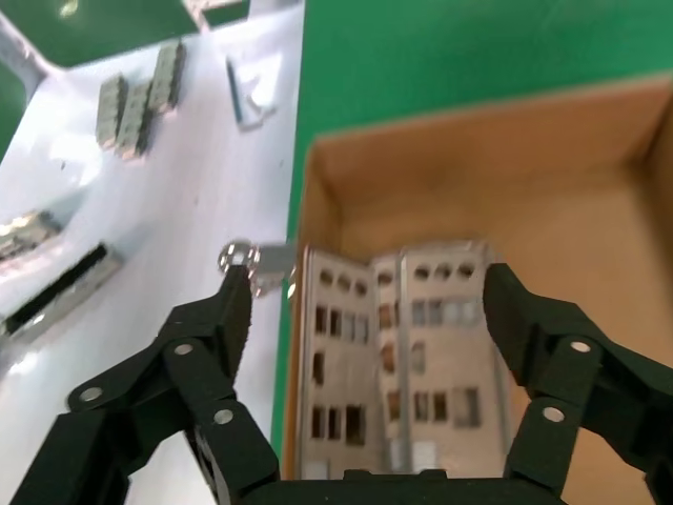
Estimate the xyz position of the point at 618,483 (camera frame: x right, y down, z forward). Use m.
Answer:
(0.118, 0.097, 0.189)

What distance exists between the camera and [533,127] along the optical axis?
229 mm

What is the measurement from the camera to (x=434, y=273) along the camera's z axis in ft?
0.774

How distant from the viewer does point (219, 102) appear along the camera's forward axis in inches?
21.46

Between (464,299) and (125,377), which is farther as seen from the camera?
(464,299)

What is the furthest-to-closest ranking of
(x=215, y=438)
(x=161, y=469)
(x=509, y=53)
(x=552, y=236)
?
(x=161, y=469) > (x=509, y=53) > (x=552, y=236) > (x=215, y=438)

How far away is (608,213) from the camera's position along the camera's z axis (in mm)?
235

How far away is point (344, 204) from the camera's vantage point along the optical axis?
278 mm

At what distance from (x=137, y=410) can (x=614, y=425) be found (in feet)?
0.362

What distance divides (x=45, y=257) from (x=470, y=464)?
51.0 cm

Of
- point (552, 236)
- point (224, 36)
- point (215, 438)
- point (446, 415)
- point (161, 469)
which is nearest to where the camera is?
point (215, 438)

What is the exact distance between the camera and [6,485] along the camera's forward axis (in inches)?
15.63

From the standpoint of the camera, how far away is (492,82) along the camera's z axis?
0.299m

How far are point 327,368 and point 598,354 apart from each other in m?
0.122

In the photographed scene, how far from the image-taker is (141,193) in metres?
0.513

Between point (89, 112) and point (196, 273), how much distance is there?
339mm

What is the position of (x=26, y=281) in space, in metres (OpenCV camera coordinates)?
(-0.345, 0.032, 0.505)

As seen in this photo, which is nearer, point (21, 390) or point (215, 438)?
point (215, 438)

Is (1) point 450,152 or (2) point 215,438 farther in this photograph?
(1) point 450,152

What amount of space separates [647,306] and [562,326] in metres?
0.124

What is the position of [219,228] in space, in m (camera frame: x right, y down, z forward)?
(-0.116, -0.023, 0.455)

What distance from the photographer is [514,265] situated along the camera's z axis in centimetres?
23.6

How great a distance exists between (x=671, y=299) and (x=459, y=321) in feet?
0.317
